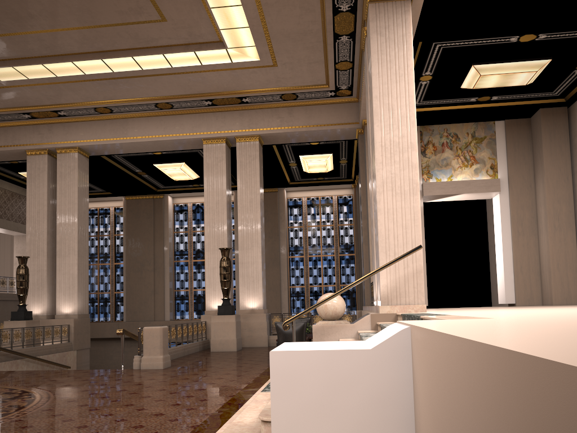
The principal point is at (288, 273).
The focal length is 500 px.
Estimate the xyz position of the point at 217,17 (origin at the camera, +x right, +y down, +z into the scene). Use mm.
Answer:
(-1517, -5451, 10564)

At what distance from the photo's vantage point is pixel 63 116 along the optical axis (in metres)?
15.4

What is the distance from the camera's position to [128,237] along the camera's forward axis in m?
22.4

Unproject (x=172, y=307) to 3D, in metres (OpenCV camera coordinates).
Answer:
(-5.24, 1.53, 22.34)

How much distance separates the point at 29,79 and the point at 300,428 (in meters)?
13.6

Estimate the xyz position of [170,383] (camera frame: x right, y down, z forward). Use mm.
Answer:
(-1811, 1680, 7617)

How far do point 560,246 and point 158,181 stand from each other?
1498 centimetres

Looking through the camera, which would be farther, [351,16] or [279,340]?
[351,16]

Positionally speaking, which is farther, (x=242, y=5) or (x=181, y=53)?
(x=181, y=53)

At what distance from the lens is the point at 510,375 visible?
1311 millimetres

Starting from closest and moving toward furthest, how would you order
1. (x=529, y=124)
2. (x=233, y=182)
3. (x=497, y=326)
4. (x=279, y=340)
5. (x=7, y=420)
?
(x=497, y=326), (x=7, y=420), (x=279, y=340), (x=529, y=124), (x=233, y=182)

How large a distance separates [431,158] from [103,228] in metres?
15.5

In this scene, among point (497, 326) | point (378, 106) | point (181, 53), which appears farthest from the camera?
point (181, 53)

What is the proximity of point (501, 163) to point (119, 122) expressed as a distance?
11555mm

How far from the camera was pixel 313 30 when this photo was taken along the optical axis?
1116cm

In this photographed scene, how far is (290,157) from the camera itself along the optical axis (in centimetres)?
1788

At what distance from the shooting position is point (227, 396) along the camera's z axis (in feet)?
20.6

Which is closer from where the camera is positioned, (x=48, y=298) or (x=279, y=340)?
(x=279, y=340)

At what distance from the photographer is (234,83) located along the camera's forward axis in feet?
44.8

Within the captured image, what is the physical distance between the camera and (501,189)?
14263 mm

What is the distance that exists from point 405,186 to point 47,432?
616 centimetres

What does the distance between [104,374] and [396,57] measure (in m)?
7.45

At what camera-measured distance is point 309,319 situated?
13.6m
